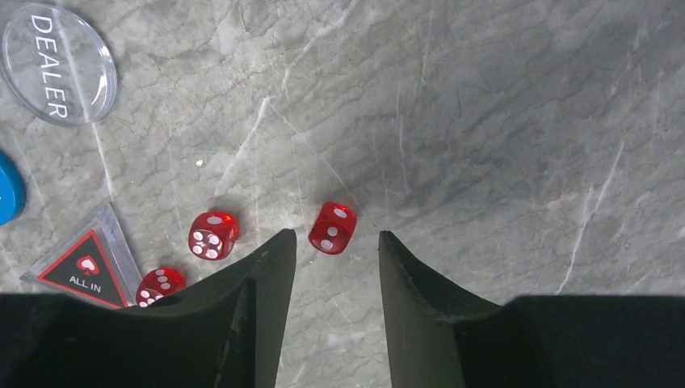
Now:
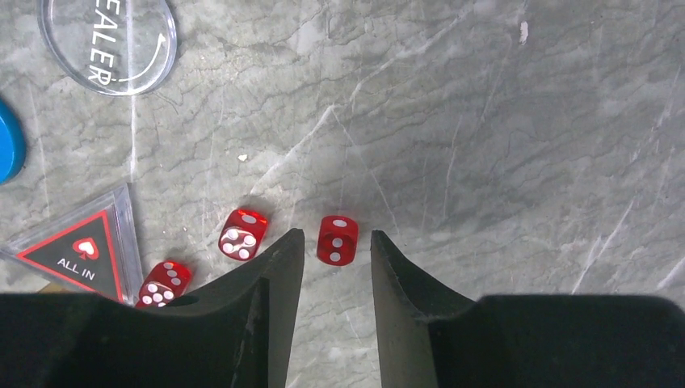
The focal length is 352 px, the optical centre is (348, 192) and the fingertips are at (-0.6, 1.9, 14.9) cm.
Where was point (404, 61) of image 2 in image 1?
[325, 37]
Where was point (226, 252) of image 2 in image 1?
[196, 253]
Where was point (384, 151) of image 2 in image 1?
[329, 133]
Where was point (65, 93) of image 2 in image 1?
[39, 131]
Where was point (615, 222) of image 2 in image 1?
[606, 169]
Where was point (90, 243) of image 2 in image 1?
[89, 260]
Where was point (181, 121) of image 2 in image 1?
[138, 139]
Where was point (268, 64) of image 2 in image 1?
[198, 69]
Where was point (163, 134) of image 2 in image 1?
[126, 153]
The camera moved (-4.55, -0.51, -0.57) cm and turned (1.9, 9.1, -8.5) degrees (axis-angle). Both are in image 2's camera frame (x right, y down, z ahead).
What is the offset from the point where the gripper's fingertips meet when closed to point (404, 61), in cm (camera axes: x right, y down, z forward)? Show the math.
In image 1: (325, 37)
Lens distortion: small
With the camera's turn undone = (325, 37) rotated by (-1.9, -9.1, 8.5) degrees = (291, 42)
Shift in x = 291 - 404 = -113 px
Pixels from centre = 291 - 348 = -57 px
Depth = (focal length * move right - pixels from centre * move ahead) / shift = (352 * (-4.55) - (-57) * (-0.57)) / (-113) = (-1601.6 - 32.49) / (-113) = -1634.09 / (-113) = 14.5 cm
Right of the camera = (x - centre x) * depth / focal length = (404 - 348) * 14.5 / 352 = 2.3 cm
Down from the camera = (y - centre y) * depth / focal length = (61 - 192) * 14.5 / 352 = -5.4 cm
Offset = (right, down, depth) - fingertips = (2.3, -5.4, 14.5) - (-0.6, 1.9, 14.9) = (2.9, -7.3, -0.4) cm
Between the fingers? no
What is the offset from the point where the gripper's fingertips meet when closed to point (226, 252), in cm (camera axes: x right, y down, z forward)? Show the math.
In image 1: (196, 253)
Lens distortion: small
With the camera's turn undone = (196, 253) rotated by (-1.9, -9.1, 8.5) degrees = (114, 241)
Shift in x = 114 - 226 = -112 px
Pixels from centre = 114 - 348 = -234 px
Depth = (focal length * move right - pixels from centre * move ahead) / shift = (352 * (-4.55) - (-234) * (-0.57)) / (-112) = (-1601.6 - 133.38) / (-112) = -1734.98 / (-112) = 15.5 cm
Right of the camera = (x - centre x) * depth / focal length = (226 - 348) * 15.5 / 352 = -5.4 cm
Down from the camera = (y - centre y) * depth / focal length = (252 - 192) * 15.5 / 352 = 2.6 cm
Offset = (right, down, depth) - fingertips = (-5.4, 2.6, 15.5) - (-0.6, 1.9, 14.9) = (-4.8, 0.7, 0.6) cm
Between the fingers? maybe
